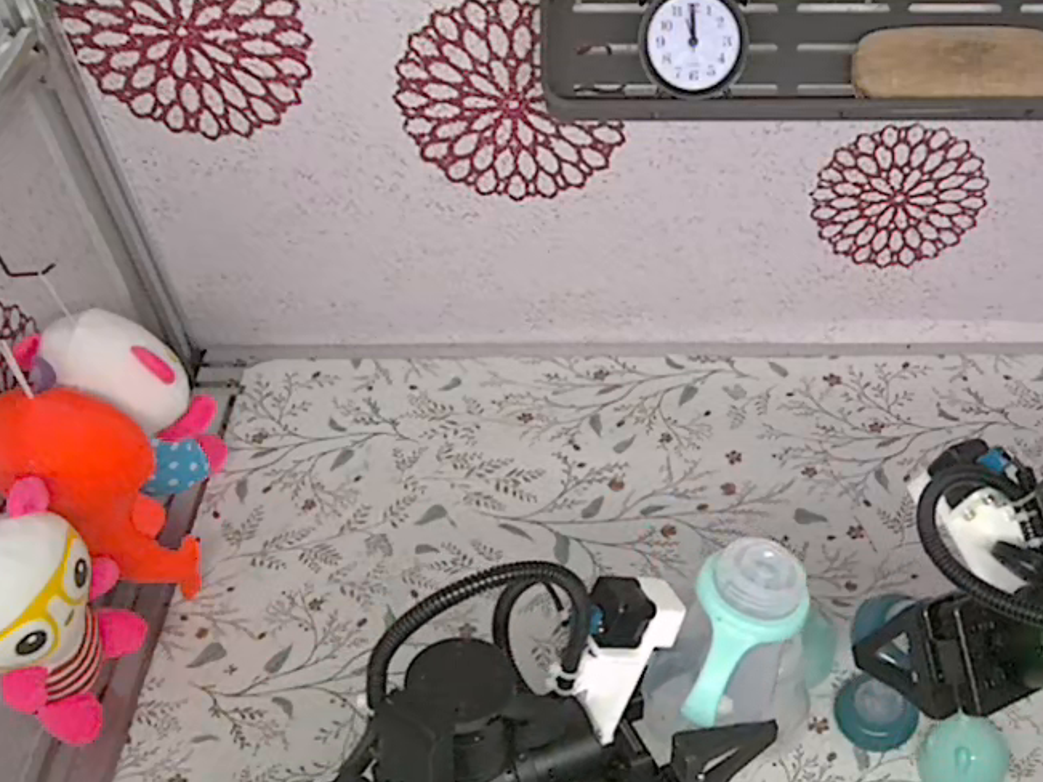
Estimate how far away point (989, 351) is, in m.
1.25
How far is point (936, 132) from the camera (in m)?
1.10
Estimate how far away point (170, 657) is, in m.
1.01
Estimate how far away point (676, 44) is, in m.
0.92
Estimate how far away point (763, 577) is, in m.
0.68
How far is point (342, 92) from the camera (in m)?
1.05
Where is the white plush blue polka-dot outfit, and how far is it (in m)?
(111, 359), 0.955 m
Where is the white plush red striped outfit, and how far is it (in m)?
(16, 593), 0.823 m
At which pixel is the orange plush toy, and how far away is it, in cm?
(85, 447), 90.8 cm
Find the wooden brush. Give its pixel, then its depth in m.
(886, 63), 0.922 m
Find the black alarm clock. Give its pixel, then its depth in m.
(694, 26), 0.912 m
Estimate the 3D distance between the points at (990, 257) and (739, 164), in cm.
28.0
